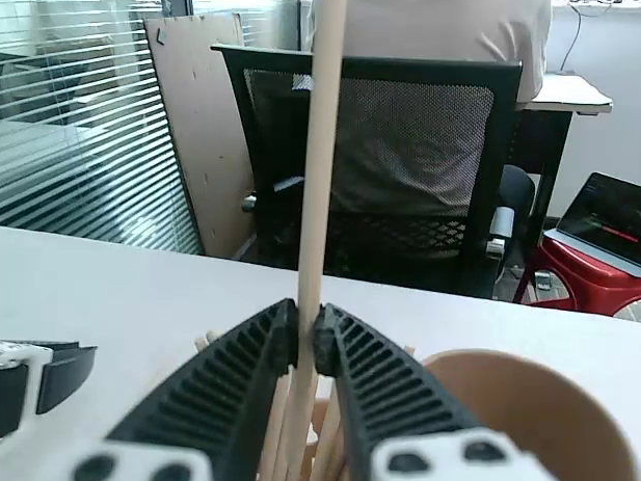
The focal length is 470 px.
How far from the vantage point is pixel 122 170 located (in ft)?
3.41

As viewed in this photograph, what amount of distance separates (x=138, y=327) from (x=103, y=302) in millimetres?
64

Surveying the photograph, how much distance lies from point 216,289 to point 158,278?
0.238 feet

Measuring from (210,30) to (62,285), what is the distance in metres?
0.72

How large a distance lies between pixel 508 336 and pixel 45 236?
58.0 cm

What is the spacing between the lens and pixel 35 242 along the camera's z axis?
1.999ft

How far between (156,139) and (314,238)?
1102 millimetres

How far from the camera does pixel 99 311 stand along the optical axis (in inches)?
19.61

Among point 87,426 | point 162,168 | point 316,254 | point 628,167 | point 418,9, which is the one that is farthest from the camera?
point 628,167

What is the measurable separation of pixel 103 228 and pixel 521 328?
2.781 ft

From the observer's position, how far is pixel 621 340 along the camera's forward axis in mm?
472

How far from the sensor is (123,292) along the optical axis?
20.65 inches

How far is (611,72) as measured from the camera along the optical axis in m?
1.58

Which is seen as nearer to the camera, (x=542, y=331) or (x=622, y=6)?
(x=542, y=331)

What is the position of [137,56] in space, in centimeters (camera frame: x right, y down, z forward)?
(-40.2, -40.4, 103.1)

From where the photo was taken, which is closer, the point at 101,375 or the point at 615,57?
the point at 101,375

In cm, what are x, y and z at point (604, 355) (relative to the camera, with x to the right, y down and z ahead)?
(26.9, 11.0, 45.5)

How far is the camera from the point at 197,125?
1.03 metres

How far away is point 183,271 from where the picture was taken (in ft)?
1.83

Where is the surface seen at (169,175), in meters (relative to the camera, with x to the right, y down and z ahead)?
(-0.384, -0.167, 1.199)

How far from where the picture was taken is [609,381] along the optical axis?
16.89 inches

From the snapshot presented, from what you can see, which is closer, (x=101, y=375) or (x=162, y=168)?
(x=101, y=375)

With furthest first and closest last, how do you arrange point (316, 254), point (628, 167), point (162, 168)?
point (628, 167) > point (162, 168) > point (316, 254)
